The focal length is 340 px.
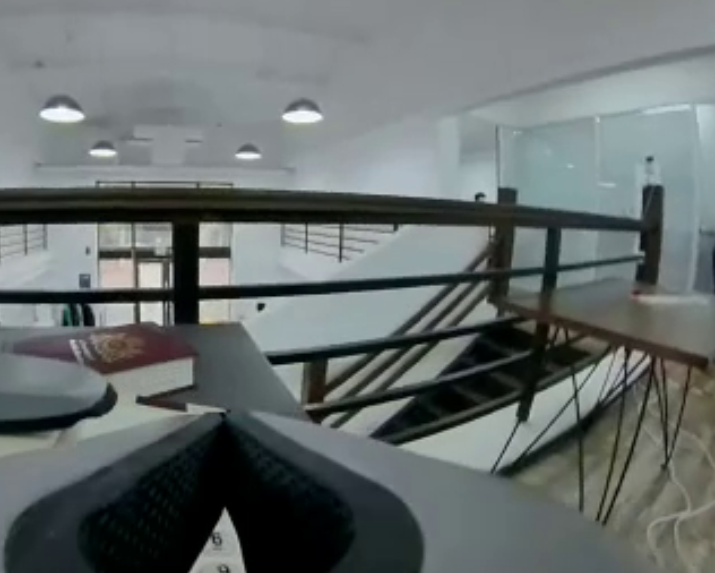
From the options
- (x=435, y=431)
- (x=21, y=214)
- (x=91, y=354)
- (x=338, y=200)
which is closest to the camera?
(x=91, y=354)

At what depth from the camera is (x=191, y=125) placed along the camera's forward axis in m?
5.51

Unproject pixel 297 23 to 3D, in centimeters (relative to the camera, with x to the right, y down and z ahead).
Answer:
(-52.6, -335.0, 365.2)

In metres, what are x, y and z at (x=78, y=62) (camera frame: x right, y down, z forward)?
(-3.712, -3.233, 3.063)

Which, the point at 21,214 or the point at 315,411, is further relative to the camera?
the point at 315,411

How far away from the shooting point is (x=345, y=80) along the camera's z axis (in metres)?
5.09

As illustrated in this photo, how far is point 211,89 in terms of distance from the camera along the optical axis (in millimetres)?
4790

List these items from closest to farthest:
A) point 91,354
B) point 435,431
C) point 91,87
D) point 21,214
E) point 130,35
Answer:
point 91,354 < point 21,214 < point 435,431 < point 130,35 < point 91,87

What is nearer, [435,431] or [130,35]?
[435,431]

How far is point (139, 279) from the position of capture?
22.156 feet

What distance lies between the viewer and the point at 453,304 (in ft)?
10.35

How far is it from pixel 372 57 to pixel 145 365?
211.46 inches

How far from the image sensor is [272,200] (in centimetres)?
72.2

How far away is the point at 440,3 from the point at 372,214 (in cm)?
402.5

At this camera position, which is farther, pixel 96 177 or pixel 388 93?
pixel 96 177

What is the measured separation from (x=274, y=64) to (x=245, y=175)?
3.13 meters

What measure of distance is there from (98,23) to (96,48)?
1.768 ft

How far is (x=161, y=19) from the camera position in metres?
2.91

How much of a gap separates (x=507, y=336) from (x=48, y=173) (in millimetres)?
8113

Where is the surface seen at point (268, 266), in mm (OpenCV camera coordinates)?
(-2024, -455, 7744)

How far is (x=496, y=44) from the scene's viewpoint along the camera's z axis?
9.987 ft

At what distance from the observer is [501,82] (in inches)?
123.87

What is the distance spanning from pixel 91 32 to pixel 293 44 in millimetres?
2798
